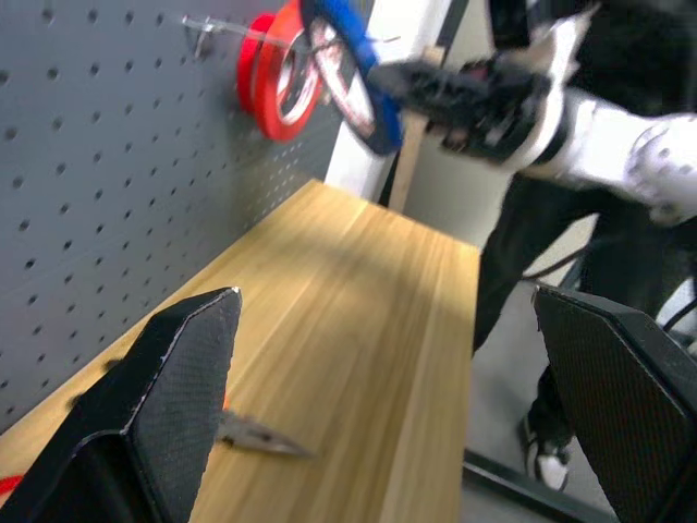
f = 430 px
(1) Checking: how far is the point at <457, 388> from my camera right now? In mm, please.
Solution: 392 mm or so.
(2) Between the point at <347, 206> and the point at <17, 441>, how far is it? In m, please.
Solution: roughly 0.459 m
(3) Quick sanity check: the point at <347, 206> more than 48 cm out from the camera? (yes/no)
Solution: yes
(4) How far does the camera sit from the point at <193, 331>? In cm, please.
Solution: I'd say 7.7 cm.
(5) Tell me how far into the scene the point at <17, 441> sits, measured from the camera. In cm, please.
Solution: The point at <17, 441> sits about 25.8 cm away.
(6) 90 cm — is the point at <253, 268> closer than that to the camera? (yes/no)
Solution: yes
